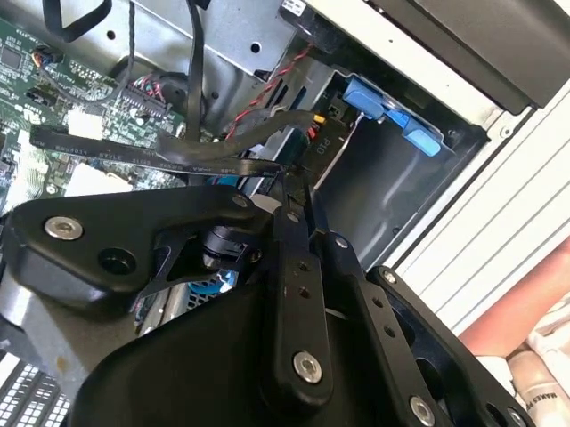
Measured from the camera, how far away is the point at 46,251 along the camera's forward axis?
0.063 meters

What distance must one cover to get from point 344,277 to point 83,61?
0.255 meters

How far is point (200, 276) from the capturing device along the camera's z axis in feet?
0.341

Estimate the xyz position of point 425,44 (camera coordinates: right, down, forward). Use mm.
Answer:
(49, -58, 120)

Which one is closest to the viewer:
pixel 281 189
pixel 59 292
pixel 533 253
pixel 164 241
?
pixel 59 292

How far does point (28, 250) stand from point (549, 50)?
0.545ft

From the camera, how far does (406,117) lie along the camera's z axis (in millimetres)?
154

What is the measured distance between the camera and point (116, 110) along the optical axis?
263 mm

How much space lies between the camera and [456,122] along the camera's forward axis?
147mm

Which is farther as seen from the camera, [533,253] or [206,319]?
[533,253]

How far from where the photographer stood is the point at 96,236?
7.1 centimetres

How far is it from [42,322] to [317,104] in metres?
0.117

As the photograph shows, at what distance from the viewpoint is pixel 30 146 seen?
0.269m

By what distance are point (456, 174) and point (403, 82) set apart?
0.046 m

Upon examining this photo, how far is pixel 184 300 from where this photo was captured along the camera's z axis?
0.768 ft

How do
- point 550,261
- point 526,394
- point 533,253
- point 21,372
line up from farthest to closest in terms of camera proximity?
point 526,394, point 550,261, point 533,253, point 21,372

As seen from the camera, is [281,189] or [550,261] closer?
[281,189]

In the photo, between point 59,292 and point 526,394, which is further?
point 526,394

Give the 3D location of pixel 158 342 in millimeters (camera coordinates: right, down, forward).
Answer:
(-23, 23, 63)

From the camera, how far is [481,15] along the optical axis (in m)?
0.117

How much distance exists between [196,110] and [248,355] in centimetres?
14.8

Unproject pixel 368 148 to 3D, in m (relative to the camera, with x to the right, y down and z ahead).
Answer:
(0.056, -0.043, 0.236)

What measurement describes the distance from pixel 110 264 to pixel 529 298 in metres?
0.650
